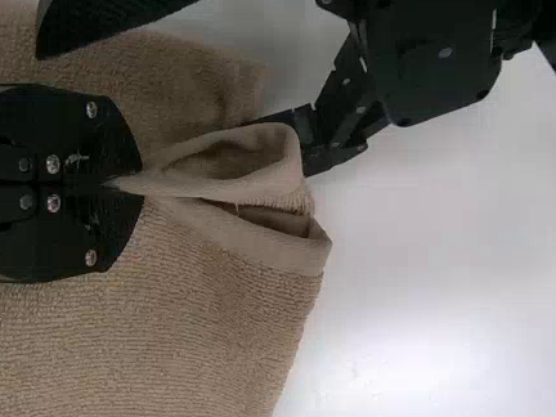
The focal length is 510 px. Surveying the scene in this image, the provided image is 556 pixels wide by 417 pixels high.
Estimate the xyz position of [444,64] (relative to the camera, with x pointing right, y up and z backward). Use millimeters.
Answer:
(61, 53, -181)

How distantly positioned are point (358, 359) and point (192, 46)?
22.4cm

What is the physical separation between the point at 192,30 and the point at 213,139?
0.207 feet

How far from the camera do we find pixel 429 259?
0.341 metres

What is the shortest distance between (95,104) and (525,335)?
1.180 feet

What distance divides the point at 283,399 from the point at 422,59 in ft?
0.778

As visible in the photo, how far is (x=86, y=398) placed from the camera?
0.828 feet

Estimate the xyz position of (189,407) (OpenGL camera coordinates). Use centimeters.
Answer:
(-4.5, -10.4, -27.3)

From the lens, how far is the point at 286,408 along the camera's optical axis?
1.087ft

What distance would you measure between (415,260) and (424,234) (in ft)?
0.060

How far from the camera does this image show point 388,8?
0.495 ft

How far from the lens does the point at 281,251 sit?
261 millimetres

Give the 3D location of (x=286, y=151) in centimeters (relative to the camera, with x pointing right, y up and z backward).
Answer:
(0.4, 2.8, -24.4)

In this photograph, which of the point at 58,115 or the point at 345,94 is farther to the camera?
the point at 345,94

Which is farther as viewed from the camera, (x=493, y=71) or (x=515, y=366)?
(x=515, y=366)

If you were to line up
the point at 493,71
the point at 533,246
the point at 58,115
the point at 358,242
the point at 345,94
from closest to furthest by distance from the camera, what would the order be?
the point at 58,115
the point at 493,71
the point at 345,94
the point at 358,242
the point at 533,246

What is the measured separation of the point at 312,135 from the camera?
0.827 feet

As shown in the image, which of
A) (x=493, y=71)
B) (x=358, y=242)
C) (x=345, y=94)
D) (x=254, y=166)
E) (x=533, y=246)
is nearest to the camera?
(x=493, y=71)

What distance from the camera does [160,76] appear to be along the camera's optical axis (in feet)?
0.853

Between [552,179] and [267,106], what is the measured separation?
225 mm

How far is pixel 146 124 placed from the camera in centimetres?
25.8

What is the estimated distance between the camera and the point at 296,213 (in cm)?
26.7

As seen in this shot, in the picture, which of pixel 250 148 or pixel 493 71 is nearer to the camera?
pixel 493 71
